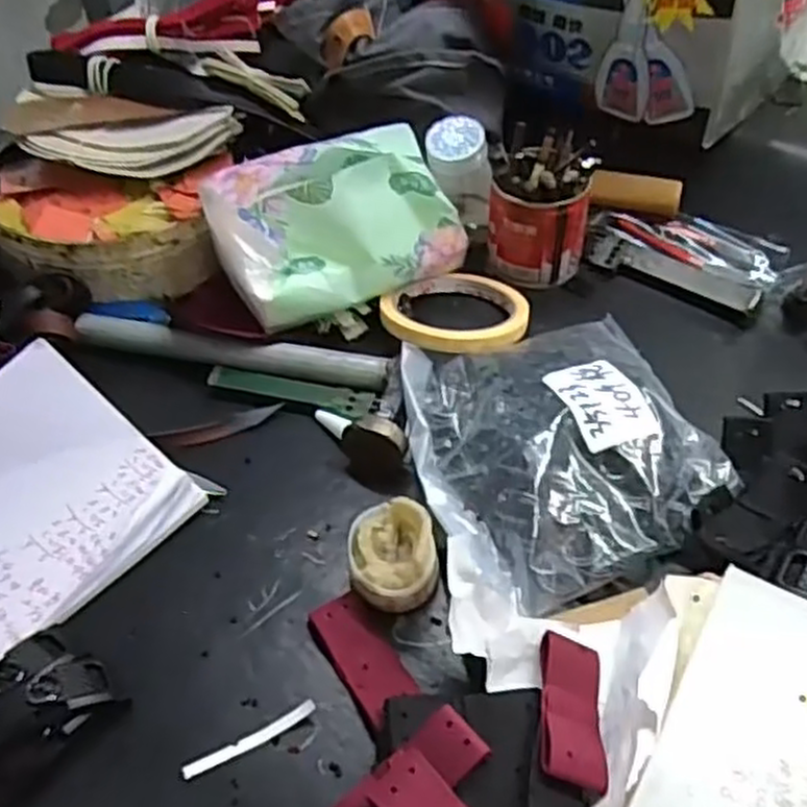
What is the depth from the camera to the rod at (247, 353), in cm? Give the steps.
Edges: (74, 328), (386, 375)
True span parallel to the image plane: about 19.3 cm
Span in pixels = sqrt((386 - 74)^2 + (375 - 328)^2) = 316 px
Focal length: about 800 px
Depth = focal length * true span / span in pixels = 800 * 19.3 / 316 = 48.9 cm
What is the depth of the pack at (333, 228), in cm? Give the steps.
Edges: (219, 264), (437, 184)
True span parallel to the image plane: about 14.5 cm
Span in pixels = sqrt((437 - 219)^2 + (264 - 184)^2) = 232 px
Depth = focal length * true span / span in pixels = 800 * 14.5 / 232 = 50.0 cm
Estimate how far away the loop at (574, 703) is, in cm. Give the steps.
Edges: (574, 641), (574, 785)
True span parallel to the image plane: about 5.9 cm
Span in pixels = 785 - 641 = 144 px
Depth = focal length * true span / span in pixels = 800 * 5.9 / 144 = 32.8 cm
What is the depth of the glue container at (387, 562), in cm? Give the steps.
Edges: (398, 496), (398, 613)
True span parallel to the image plane: about 5.6 cm
Span in pixels = 613 - 496 = 117 px
Depth = focal length * true span / span in pixels = 800 * 5.6 / 117 = 38.3 cm
